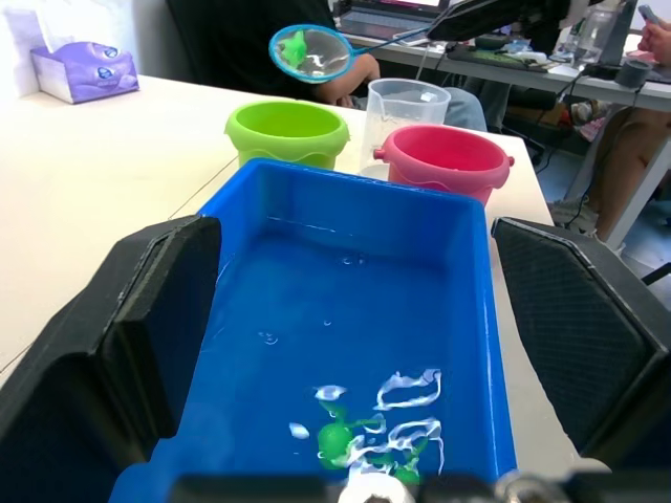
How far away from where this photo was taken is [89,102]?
652 millimetres

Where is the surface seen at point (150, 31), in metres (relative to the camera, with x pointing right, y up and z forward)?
(-0.388, 0.468, 0.856)

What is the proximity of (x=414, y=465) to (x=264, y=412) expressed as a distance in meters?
0.082

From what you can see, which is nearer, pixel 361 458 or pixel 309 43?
pixel 361 458

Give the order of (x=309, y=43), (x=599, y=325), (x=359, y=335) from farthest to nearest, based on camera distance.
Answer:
(x=309, y=43) → (x=359, y=335) → (x=599, y=325)

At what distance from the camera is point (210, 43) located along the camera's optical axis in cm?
90.4

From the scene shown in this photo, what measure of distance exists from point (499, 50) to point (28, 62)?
1111 mm

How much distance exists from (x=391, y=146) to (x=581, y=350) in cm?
31.8

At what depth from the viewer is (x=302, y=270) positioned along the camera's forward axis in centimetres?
32.6

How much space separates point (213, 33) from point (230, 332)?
85.6 cm

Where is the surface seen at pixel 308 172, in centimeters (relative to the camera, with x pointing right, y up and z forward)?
(-2.1, 6.5, 33.0)

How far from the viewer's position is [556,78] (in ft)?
3.371

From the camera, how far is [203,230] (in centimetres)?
8.3

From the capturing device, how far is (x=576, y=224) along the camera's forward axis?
1.590 metres

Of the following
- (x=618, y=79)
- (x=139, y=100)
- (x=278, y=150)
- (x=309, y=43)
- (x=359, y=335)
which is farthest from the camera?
(x=618, y=79)

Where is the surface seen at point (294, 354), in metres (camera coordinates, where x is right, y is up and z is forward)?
(-0.025, -0.062, 0.254)

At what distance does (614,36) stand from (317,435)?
4.010 ft

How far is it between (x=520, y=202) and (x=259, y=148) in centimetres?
31.1

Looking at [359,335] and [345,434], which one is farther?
[359,335]

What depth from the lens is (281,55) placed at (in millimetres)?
442

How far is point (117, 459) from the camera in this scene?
0.063 m

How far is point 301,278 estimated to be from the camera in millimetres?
319

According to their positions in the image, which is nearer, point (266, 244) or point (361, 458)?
point (361, 458)
